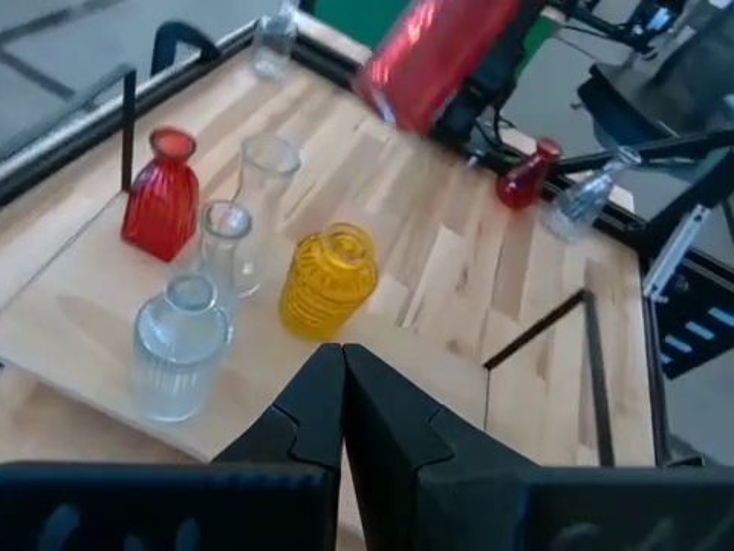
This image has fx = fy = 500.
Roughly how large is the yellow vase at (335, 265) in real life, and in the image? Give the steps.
Physical span ~ 11.0 cm
Opposite edges: (313, 341), (348, 223)
Span in pixels = sqrt((348 - 313)**2 + (341 - 223)**2) = 123 px
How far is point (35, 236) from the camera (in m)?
0.477
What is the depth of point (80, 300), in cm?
40.2
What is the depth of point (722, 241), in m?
2.743
